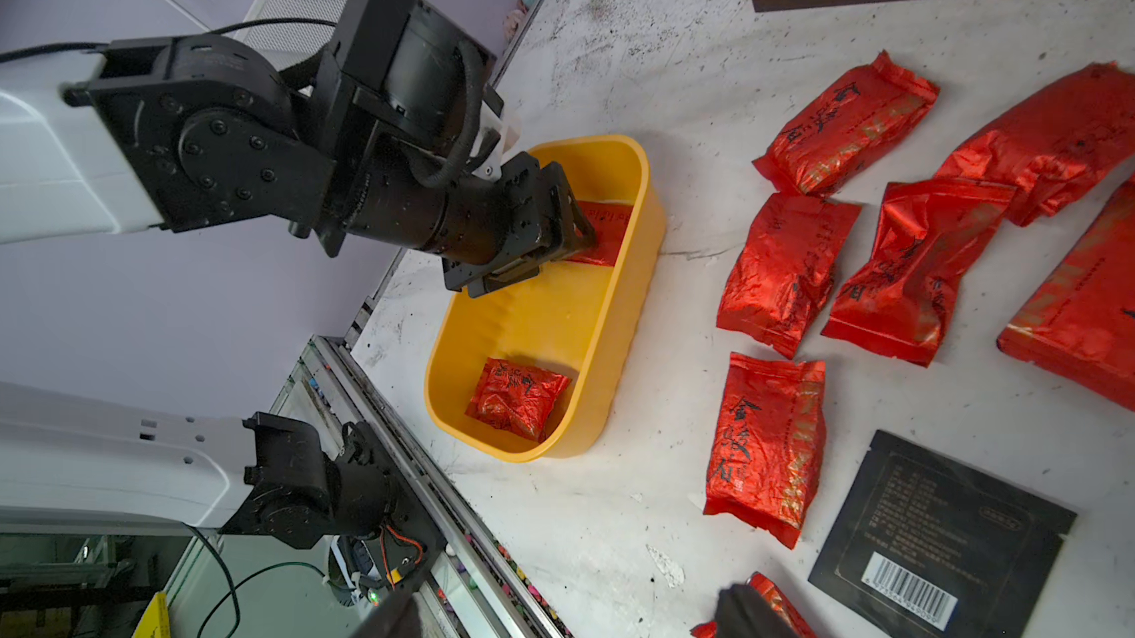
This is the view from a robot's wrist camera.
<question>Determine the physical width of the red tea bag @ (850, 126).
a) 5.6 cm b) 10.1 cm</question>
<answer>a</answer>
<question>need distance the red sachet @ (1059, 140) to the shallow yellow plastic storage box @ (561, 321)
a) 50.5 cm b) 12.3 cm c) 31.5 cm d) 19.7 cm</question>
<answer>c</answer>
